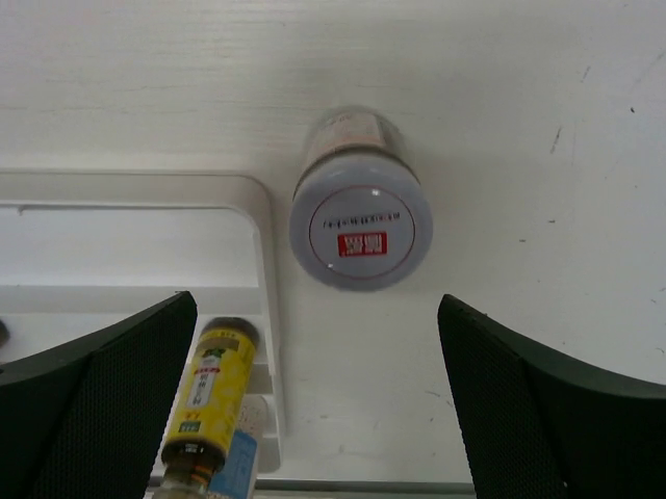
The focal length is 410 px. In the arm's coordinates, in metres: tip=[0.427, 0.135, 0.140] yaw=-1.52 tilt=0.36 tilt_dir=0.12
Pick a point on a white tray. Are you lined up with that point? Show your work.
White tray: at (98, 246)
Where the gripper would land: (321, 257)
Offset right in the image ≈ -0.157 m
Offset up in the image ≈ -0.045 m (measured parallel to the ground, though from here the point appears above the landing spot)
Image right, in the arm's axes = (cos(yaw), sin(yaw)) = (cos(-1.52), sin(-1.52)) = (0.051, -0.999)
Image up, in the arm's axes = (-sin(yaw), cos(yaw)) = (0.999, 0.051)
Move = offset right × image right + offset up × image up = -0.157 × (0.051, -0.999) + (-0.045) × (0.999, 0.051) = (-0.053, 0.155) m
Goal = tip + move = (0.427, 0.135) + (-0.053, 0.155) = (0.374, 0.290) m
Length of the move = √((-0.053)² + 0.155²) = 0.164 m
Lined up (within 0.02 m)? 0.164 ≥ 0.02, so no
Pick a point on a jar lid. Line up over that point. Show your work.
Jar lid: at (361, 218)
Where the gripper would land: (321, 257)
Offset right in the image ≈ 0.017 m
Offset up in the image ≈ 0.019 m
Image right, in the arm's axes = (cos(yaw), sin(yaw)) = (cos(-1.52), sin(-1.52)) = (0.051, -0.999)
Image up, in the arm's axes = (-sin(yaw), cos(yaw)) = (0.999, 0.051)
Move = offset right × image right + offset up × image up = 0.017 × (0.051, -0.999) + 0.019 × (0.999, 0.051) = (0.020, -0.016) m
Goal = tip + move = (0.427, 0.135) + (0.020, -0.016) = (0.447, 0.119) m
Length of the move = √(0.020² + (-0.016)²) = 0.026 m
Lined up before moving (within 0.02 m)? 0.026 ≥ 0.02, so no
